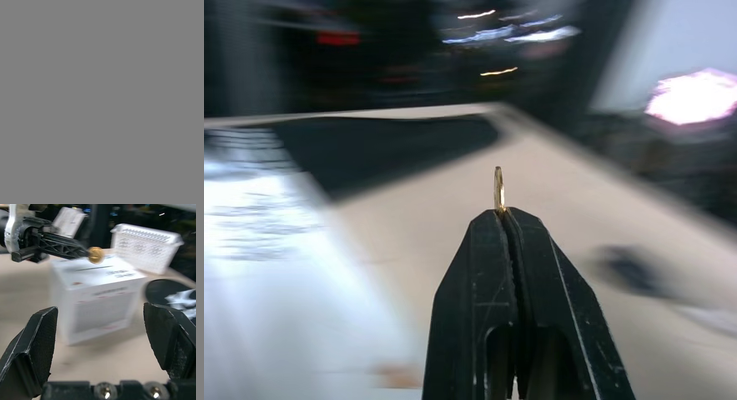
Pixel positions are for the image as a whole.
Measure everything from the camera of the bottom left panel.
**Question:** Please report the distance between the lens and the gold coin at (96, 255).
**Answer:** I'd estimate 25.9 centimetres.

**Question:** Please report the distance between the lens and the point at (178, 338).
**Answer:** I'd estimate 7.0 centimetres.

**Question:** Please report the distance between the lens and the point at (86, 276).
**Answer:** I'd estimate 29.8 centimetres.

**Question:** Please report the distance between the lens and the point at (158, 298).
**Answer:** I'd estimate 48.8 centimetres.

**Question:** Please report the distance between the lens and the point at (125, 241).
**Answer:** I'd estimate 63.7 centimetres.

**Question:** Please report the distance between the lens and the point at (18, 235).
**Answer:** I'd estimate 22.0 centimetres.

